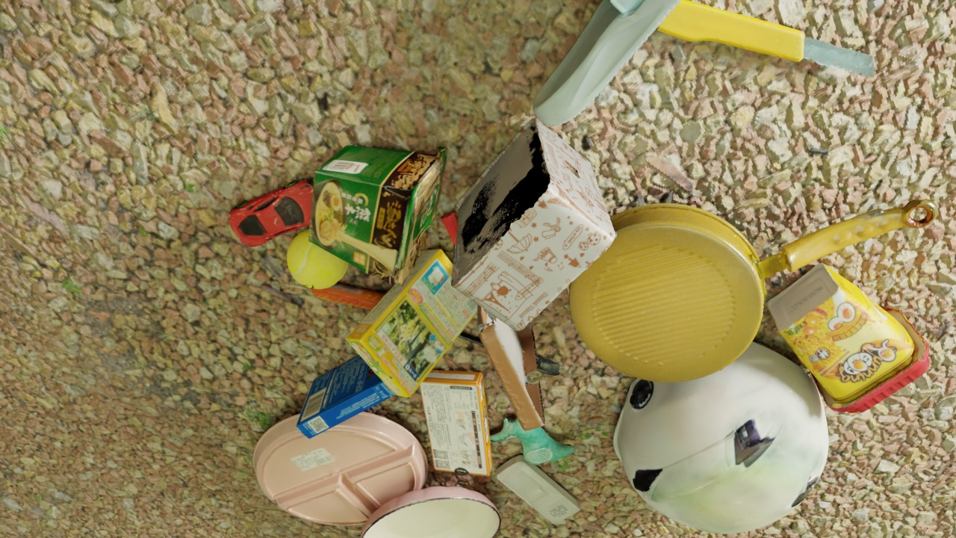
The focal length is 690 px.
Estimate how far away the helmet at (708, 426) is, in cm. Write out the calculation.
Edge pixels: (613, 437), (829, 437)
Actual size ≈ 25.2 cm
Size in the image = 829 − 613 = 216 px
Distance from the camera = focal length × actual size / size in the image = 690 × 25.2 / 216 = 80.5 cm
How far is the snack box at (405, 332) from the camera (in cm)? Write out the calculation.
Edge pixels: (451, 262), (364, 361)
Actual size ≈ 14.1 cm
Size in the image = √((451 − 364)² + (361 − 262)²) = 132 px
Distance from the camera = focal length × actual size / size in the image = 690 × 14.1 / 132 = 73.7 cm
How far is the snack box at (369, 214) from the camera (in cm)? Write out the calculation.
Edge pixels: (390, 149), (390, 283)
Actual size ≈ 13.2 cm
Size in the image = 283 − 149 = 134 px
Distance from the camera = focal length × actual size / size in the image = 690 × 13.2 / 134 = 68.0 cm
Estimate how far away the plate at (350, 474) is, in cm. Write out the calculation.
Edge pixels: (255, 473), (426, 465)
Actual size ≈ 22.5 cm
Size in the image = √((426 − 255)² + (473 − 465)²) = 171 px
Distance from the camera = focal length × actual size / size in the image = 690 × 22.5 / 171 = 90.8 cm
